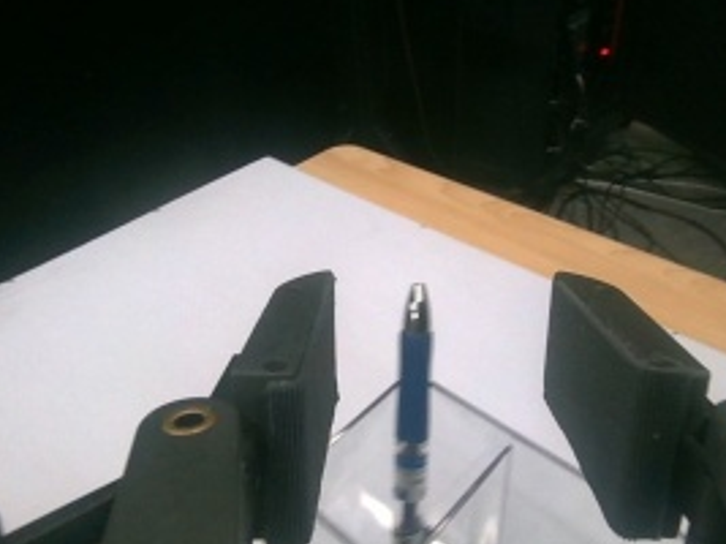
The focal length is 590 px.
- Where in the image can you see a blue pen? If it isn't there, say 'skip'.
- [414, 379]
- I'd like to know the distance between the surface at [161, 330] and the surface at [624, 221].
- 1.520 m
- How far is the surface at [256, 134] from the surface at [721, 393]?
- 0.926 m
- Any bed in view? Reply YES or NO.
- NO
